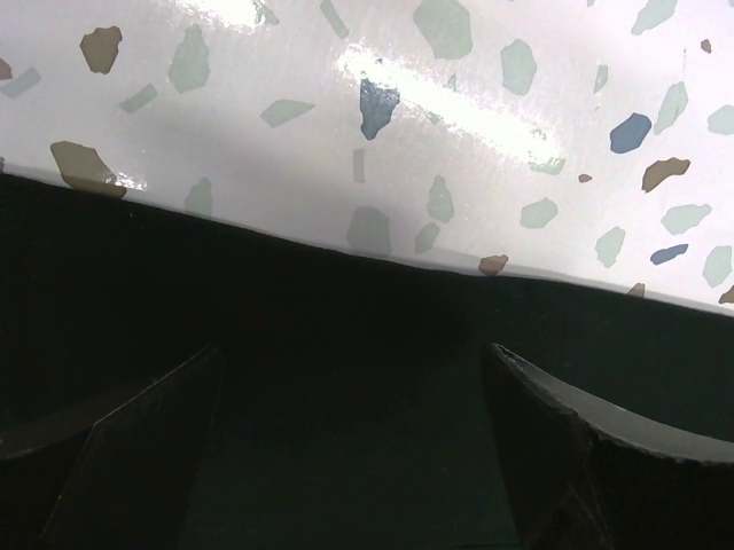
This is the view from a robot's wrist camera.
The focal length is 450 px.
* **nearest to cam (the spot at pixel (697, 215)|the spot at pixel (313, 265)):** the spot at pixel (313, 265)
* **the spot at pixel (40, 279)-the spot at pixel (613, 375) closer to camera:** the spot at pixel (40, 279)
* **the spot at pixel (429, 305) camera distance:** 16 centimetres
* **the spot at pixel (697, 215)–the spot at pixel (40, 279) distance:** 23 centimetres
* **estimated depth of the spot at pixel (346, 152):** 14 centimetres
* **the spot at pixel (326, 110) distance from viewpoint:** 13 centimetres
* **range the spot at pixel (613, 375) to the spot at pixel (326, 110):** 16 centimetres
